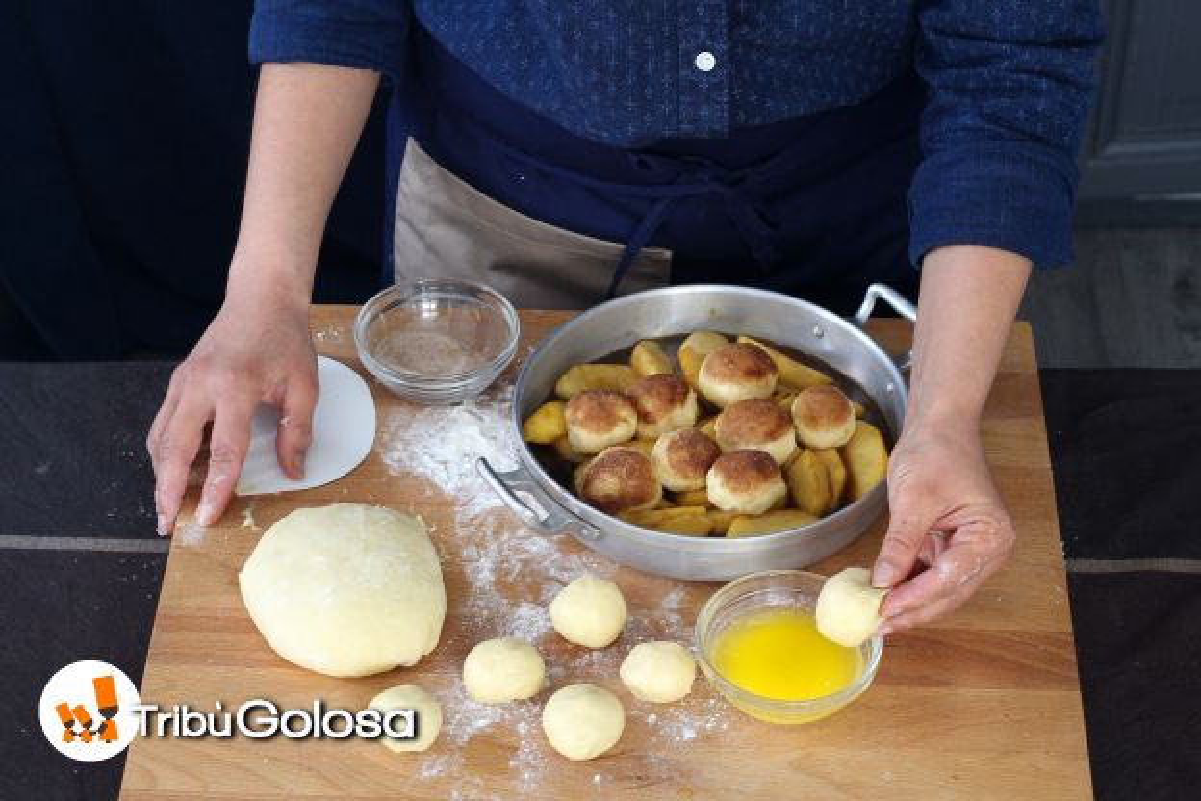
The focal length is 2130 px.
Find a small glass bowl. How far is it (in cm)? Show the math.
Position in the image: (753, 603)
Endpoints: (720, 590), (840, 707)
Apparent span = sqrt((840 - 720)**2 + (707 - 590)**2) = 168 px
Physical span ~ 10.1 cm
Distance from the camera = focal length * physical span / apparent span = 2130 * 10.1 / 168 = 128.1 cm
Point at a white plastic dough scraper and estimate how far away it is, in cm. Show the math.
Position in the image: (328, 436)
Endpoints: (237, 493), (370, 391)
Apparent span = sqrt((370 - 237)**2 + (493 - 391)**2) = 168 px
Physical span ~ 11.2 cm
Distance from the camera = focal length * physical span / apparent span = 2130 * 11.2 / 168 = 142.0 cm
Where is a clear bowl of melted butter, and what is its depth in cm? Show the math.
Position in the image: (780, 649)
Endpoints: (705, 605), (857, 696)
Apparent span = sqrt((857 - 705)**2 + (696 - 605)**2) = 177 px
Physical span ~ 10.6 cm
Distance from the camera = focal length * physical span / apparent span = 2130 * 10.6 / 177 = 127.6 cm
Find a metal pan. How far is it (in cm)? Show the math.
Position in the image: (674, 322)
Endpoints: (497, 491), (909, 357)
Apparent span = sqrt((909 - 497)**2 + (491 - 357)**2) = 433 px
Physical span ~ 28.7 cm
Distance from the camera = focal length * physical span / apparent span = 2130 * 28.7 / 433 = 141.2 cm
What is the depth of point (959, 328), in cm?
133.2
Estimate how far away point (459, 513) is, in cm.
137.8
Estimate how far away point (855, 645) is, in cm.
126.1
